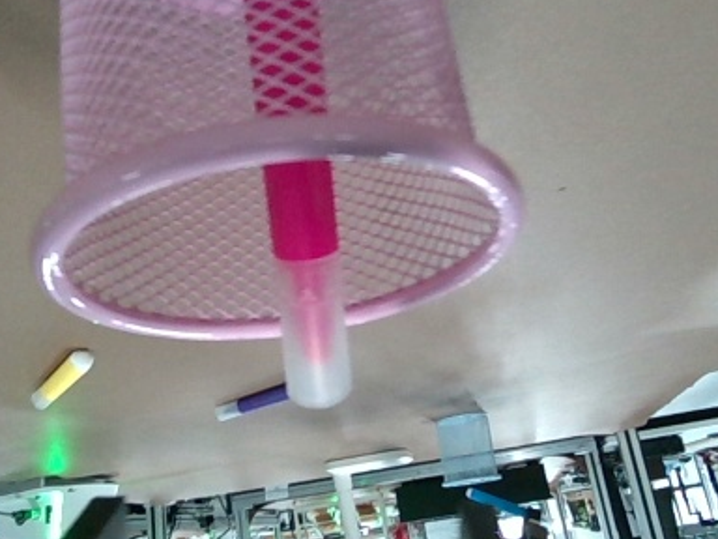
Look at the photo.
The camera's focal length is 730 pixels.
How far into the scene is pixel <610, 277>, counting from the camera? (in cm) Number only. Answer: 52.2
Work out how far pixel <374, 450> is from the camera's viewpoint. (in cm) Number only. Answer: 136.2
Point to a pink marker, then give the depth in cm. Answer: <294, 219>, 15.5 centimeters
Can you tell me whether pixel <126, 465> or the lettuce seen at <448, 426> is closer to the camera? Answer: no lettuce visible
Depth reading at the pink cup seen at <165, 49>? (in cm) Number only. Answer: 10.8
